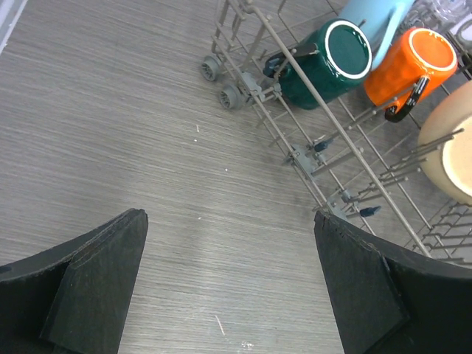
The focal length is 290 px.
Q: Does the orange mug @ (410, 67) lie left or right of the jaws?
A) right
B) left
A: A
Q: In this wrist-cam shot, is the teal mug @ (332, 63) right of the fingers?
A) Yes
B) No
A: A
